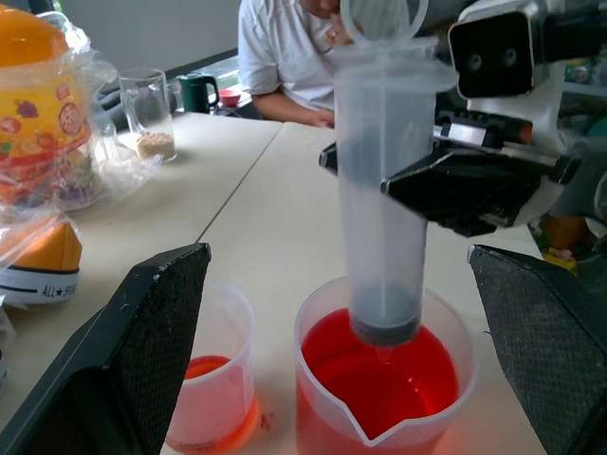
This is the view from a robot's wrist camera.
Can you estimate how far the small cup near [214, 380] is from the spot at pixel [453, 371]? 5.1 inches
How far does the syringe near [382, 199] lie from the point of view of this shot? 6.0 inches
I'd like to know which is nearer the camera: the spot at pixel [137, 359] or the small cup near [214, 380]. The spot at pixel [137, 359]
Estimate depth: the spot at pixel [282, 63]. 40.5 inches
